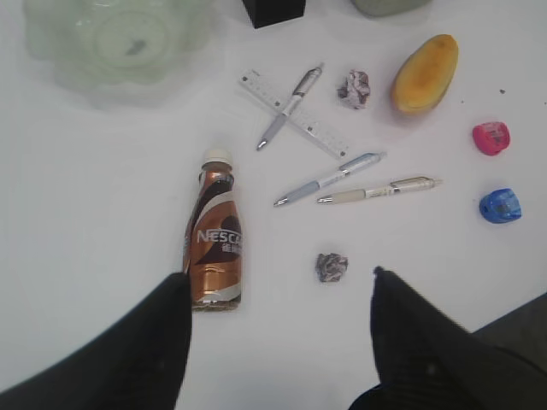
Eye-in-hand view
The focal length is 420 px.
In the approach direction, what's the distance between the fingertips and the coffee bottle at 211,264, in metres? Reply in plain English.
Depth-wise, along the approach, the coffee bottle at 211,264 lies in front of the fingers by 0.24 metres.
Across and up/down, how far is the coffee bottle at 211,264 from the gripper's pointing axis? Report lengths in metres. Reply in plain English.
The in-plane displacement from the gripper axis to the coffee bottle at 211,264 amounts to 0.06 metres left and 0.13 metres down.
